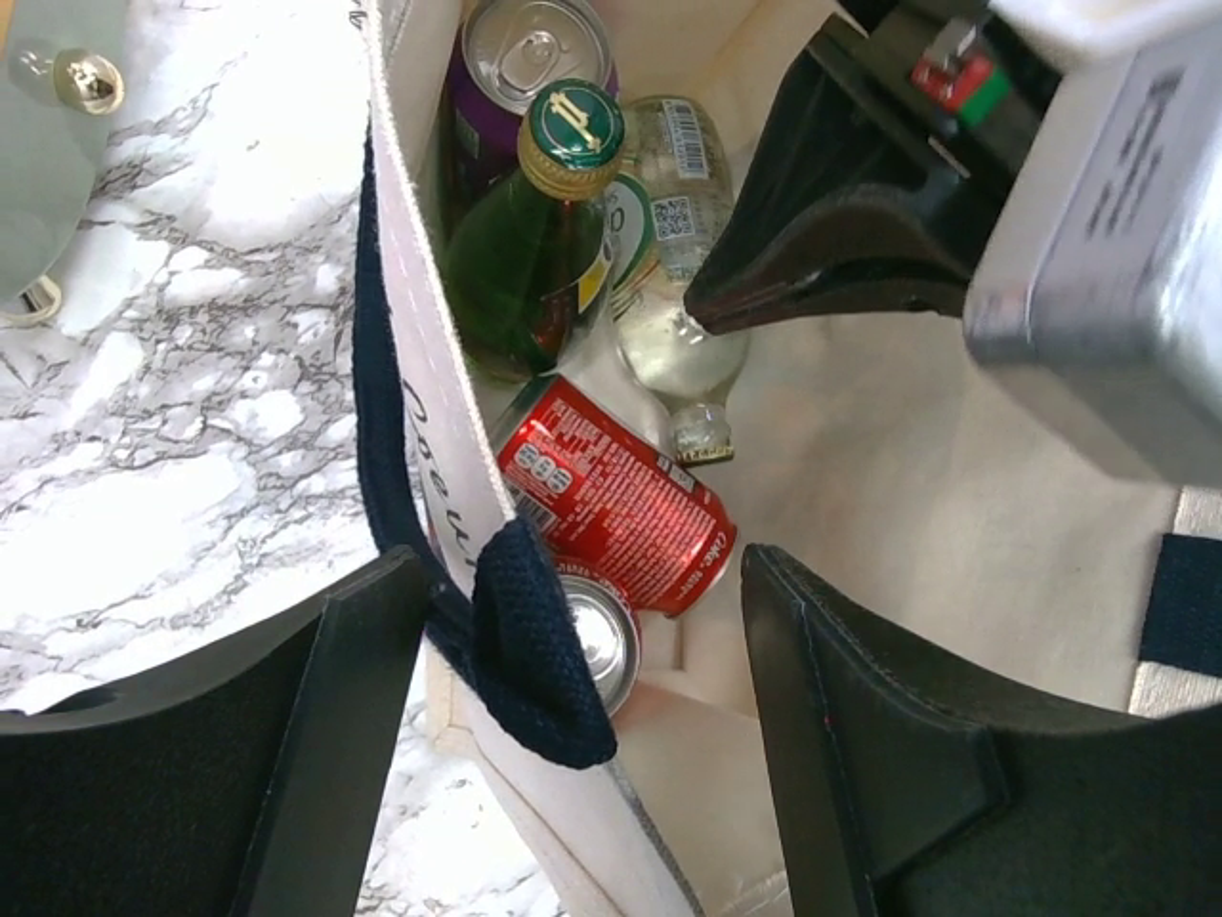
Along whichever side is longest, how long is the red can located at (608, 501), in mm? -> 113 millimetres
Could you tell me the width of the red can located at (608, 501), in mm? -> 59 millimetres
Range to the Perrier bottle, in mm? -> 240 millimetres
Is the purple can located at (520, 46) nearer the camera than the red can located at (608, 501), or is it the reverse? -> the purple can
